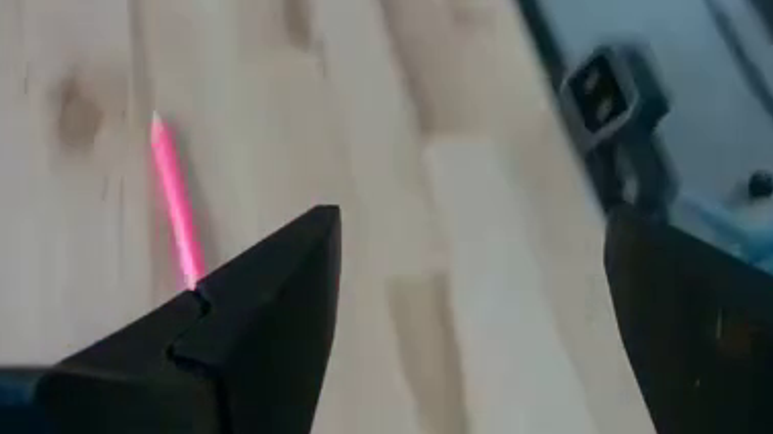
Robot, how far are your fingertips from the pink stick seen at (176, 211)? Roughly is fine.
202 mm
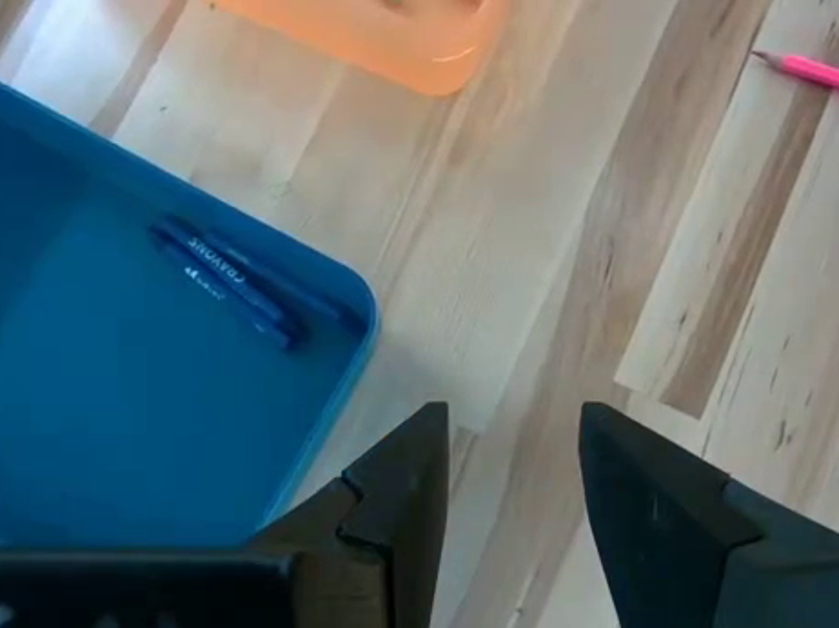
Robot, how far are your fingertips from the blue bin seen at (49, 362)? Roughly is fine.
260 mm
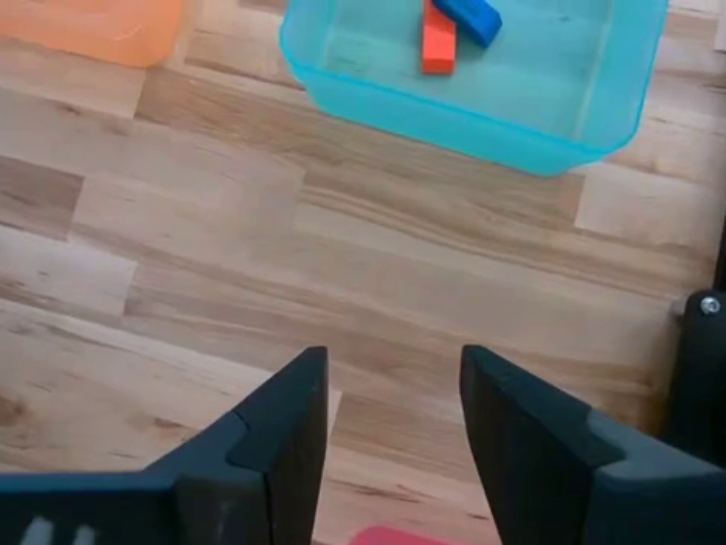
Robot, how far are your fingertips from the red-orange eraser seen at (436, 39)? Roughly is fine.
270 mm
